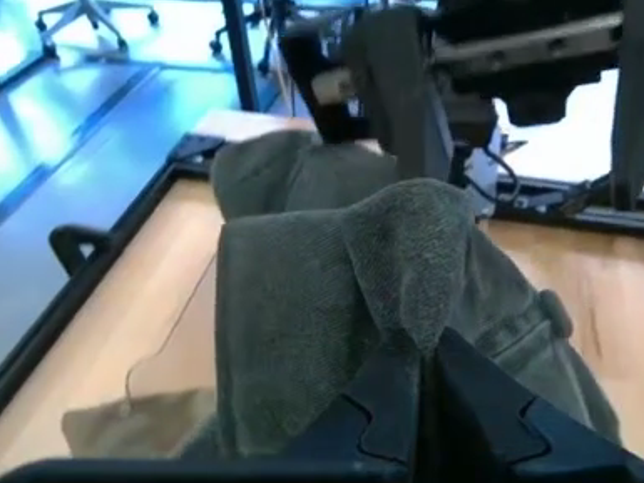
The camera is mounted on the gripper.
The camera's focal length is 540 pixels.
lens-to-green hat at (408, 249) distance	116 mm.
d(the point at (408, 76), the green hat at (408, 249))	86 mm.
measured distance the point at (445, 231) to the point at (395, 239)	11 mm.
Distance (the point at (35, 453), the point at (556, 256))	565 mm.
viewer distance to the point at (129, 238)	683 mm.
the point at (408, 76) depth	180 mm.
